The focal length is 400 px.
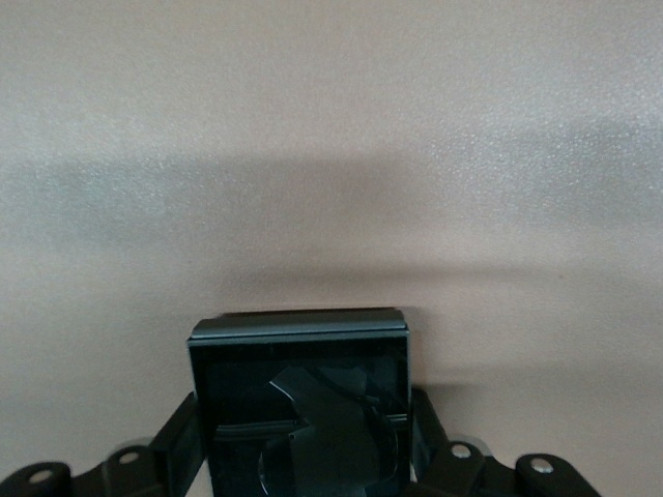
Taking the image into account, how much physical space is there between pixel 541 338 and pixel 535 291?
1.7cm

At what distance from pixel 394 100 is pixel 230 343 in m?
0.093

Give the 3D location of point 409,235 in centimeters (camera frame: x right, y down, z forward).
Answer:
(2.5, -0.6, 13.3)

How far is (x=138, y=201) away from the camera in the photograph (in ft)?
0.450

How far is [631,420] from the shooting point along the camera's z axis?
0.141m

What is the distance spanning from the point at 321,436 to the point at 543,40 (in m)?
0.141

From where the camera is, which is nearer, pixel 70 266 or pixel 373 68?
pixel 373 68

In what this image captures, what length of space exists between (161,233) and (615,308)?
15.7 centimetres

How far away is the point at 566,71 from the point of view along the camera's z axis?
120mm

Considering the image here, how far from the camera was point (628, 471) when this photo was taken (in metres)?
0.145

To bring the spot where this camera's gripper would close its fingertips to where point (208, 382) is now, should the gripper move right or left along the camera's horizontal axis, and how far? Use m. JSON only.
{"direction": "left", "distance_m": 0.031}

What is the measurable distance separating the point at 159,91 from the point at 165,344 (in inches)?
3.47

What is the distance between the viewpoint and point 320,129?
0.128m

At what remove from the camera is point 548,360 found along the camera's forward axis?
0.139m

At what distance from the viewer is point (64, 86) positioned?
131 mm

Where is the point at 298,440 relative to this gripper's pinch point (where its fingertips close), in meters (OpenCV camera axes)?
(-0.002, 0.000, -0.031)

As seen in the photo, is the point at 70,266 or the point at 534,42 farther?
the point at 70,266

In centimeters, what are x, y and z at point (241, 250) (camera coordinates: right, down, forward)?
(-3.2, -0.1, 13.8)

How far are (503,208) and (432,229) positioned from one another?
2.4 centimetres

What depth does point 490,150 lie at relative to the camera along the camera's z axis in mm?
126

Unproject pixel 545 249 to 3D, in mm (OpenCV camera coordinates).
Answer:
(69, -1, 131)

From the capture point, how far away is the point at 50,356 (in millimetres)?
152

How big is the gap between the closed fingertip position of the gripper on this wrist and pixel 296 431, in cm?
3.2
